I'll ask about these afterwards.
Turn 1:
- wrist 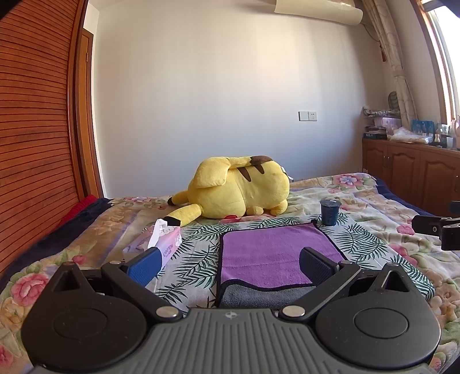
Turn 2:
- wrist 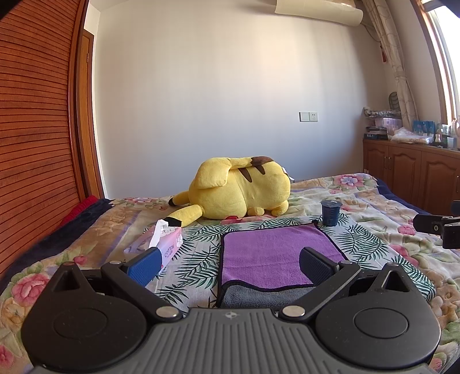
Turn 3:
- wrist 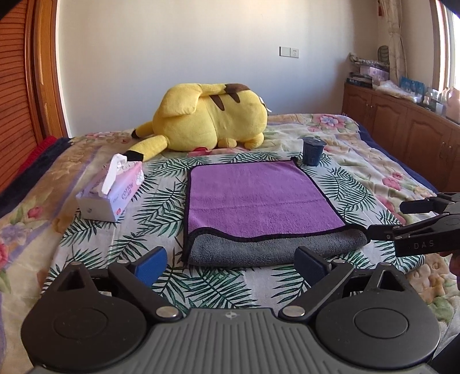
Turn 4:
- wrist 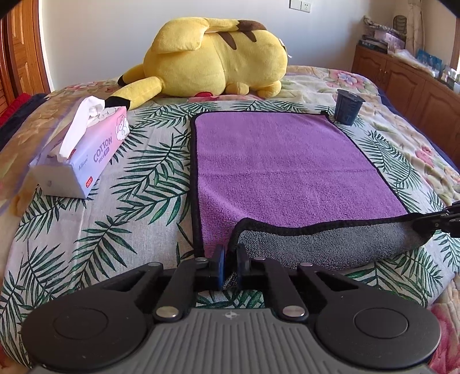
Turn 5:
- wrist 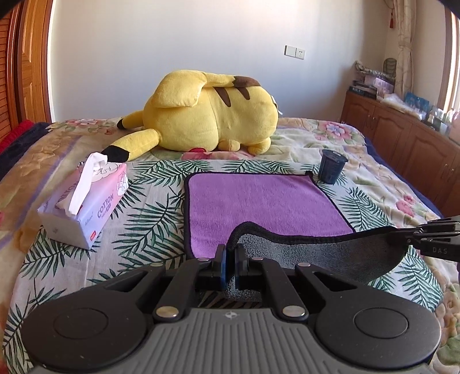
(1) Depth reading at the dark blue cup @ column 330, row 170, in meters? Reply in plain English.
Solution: The dark blue cup @ column 330, row 170 appears at a camera distance of 0.46 metres.
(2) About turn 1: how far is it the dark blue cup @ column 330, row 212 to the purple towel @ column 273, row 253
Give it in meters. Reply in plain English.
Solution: The 3D distance between the dark blue cup @ column 330, row 212 and the purple towel @ column 273, row 253 comes to 0.24 metres.
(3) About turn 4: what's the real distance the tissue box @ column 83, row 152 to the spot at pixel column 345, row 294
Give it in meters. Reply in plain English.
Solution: A string stretched from the tissue box @ column 83, row 152 to the spot at pixel column 345, row 294 would measure 0.27 metres.
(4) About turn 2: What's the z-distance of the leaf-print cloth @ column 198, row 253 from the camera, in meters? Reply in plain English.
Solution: Measured from the camera, the leaf-print cloth @ column 198, row 253 is 0.53 metres away.
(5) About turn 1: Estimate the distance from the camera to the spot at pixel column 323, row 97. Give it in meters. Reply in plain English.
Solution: The spot at pixel column 323, row 97 sits 1.64 metres from the camera.
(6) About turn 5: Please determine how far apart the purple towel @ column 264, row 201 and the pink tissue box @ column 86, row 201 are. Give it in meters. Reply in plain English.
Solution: The Euclidean distance from the purple towel @ column 264, row 201 to the pink tissue box @ column 86, row 201 measures 0.29 metres.
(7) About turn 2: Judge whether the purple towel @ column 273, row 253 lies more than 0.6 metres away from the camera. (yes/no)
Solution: no
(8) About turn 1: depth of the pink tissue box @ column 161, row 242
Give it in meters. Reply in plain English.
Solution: From the lens, the pink tissue box @ column 161, row 242 is about 0.48 metres away.
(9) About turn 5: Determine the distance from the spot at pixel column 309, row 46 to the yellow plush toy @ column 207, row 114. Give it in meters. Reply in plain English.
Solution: As the crow flies, the spot at pixel column 309, row 46 to the yellow plush toy @ column 207, row 114 is 1.42 metres.
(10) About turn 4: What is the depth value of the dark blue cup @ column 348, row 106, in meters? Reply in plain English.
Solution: The picture puts the dark blue cup @ column 348, row 106 at a depth of 0.38 metres.
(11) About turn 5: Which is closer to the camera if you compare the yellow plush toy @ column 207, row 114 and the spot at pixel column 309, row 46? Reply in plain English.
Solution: The yellow plush toy @ column 207, row 114 and the spot at pixel column 309, row 46 differ in depth, and the closer of them is the yellow plush toy @ column 207, row 114.
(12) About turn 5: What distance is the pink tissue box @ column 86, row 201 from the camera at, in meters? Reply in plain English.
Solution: From the lens, the pink tissue box @ column 86, row 201 is about 0.24 metres away.
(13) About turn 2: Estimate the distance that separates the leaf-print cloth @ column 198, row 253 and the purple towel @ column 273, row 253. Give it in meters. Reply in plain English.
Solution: The estimated distance from the purple towel @ column 273, row 253 to the leaf-print cloth @ column 198, row 253 is 0.19 metres.
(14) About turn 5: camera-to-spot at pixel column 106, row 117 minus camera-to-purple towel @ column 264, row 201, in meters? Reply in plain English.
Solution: The depth gap between the purple towel @ column 264, row 201 and the farther spot at pixel column 106, row 117 is 0.99 metres.
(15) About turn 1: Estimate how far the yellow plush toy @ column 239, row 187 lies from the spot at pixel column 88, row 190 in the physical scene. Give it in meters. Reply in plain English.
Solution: In the real scene, the spot at pixel column 88, row 190 and the yellow plush toy @ column 239, row 187 are separated by 0.70 metres, point to point.
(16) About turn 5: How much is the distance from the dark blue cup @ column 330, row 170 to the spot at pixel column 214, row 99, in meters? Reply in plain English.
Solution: Measured in 3D, the distance from the dark blue cup @ column 330, row 170 to the spot at pixel column 214, row 99 is 0.35 metres.
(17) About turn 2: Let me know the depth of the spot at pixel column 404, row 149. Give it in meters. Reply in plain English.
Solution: The picture puts the spot at pixel column 404, row 149 at a depth of 1.18 metres.
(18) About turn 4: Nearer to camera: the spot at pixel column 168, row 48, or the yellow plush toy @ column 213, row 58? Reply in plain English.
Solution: In the comparison between the spot at pixel column 168, row 48 and the yellow plush toy @ column 213, row 58, the closer to the camera is the spot at pixel column 168, row 48.
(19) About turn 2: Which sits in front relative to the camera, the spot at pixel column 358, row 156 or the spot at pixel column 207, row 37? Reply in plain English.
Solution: For the spot at pixel column 358, row 156 versus the spot at pixel column 207, row 37, closer to the camera is the spot at pixel column 207, row 37.
